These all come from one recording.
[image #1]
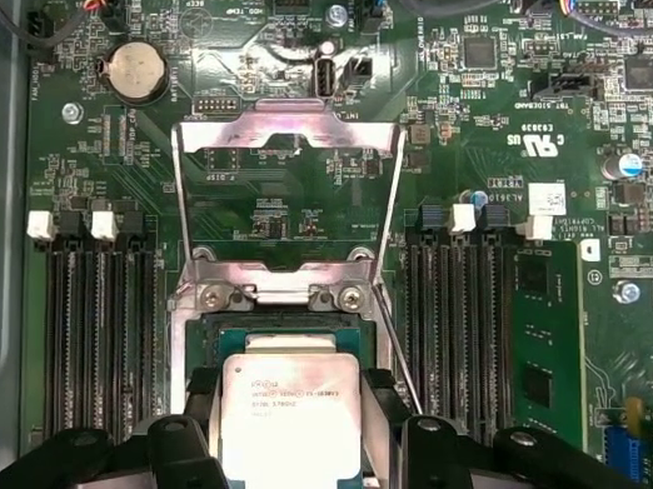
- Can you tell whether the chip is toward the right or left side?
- Right
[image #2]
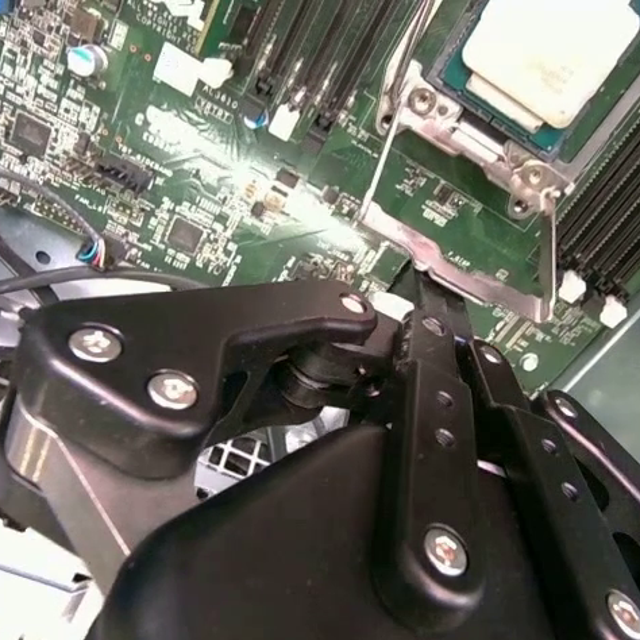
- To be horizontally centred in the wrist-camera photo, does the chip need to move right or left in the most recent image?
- Right
